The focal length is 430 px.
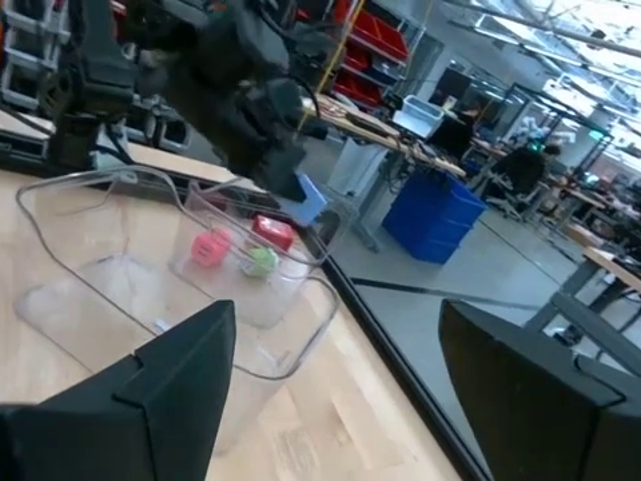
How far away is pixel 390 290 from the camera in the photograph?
2809mm

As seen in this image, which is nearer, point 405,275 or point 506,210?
point 405,275

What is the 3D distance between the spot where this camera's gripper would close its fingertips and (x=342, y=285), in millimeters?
534

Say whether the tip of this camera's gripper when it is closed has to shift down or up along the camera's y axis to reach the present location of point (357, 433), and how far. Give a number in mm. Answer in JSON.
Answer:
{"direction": "down", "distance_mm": 171}

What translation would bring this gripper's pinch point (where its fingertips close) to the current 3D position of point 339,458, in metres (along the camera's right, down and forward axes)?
(0.013, 0.178, 0.278)

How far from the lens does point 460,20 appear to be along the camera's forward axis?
5278 millimetres

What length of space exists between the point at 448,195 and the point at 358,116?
3.175ft

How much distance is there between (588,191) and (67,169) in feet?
18.369

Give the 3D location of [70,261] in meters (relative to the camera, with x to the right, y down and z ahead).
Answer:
(-0.258, 0.021, 0.427)

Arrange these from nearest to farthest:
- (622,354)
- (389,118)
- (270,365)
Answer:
(270,365) → (622,354) → (389,118)

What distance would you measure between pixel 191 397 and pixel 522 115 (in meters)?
5.825

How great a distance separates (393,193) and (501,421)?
12.393ft

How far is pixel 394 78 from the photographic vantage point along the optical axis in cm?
511.0

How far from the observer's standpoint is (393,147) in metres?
2.748

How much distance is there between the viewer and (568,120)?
511.2 cm

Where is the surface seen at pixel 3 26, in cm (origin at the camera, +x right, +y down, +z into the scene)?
(-136.4, -92.2, 175.5)

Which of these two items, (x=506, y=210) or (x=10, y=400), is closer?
(x=10, y=400)

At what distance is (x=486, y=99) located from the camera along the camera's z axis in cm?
519.3

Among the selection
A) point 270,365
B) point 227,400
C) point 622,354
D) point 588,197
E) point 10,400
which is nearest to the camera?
point 10,400

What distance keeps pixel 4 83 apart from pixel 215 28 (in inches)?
78.96

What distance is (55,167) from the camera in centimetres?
52.0

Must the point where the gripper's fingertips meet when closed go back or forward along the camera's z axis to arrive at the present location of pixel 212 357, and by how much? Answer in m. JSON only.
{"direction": "back", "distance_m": 0.026}

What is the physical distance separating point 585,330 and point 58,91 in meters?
2.680

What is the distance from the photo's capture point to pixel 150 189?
1.954 feet

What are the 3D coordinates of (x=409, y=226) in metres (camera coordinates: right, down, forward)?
(0.707, -0.112, 3.510)

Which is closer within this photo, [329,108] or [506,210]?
[329,108]

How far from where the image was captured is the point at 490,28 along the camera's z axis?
5.252 m
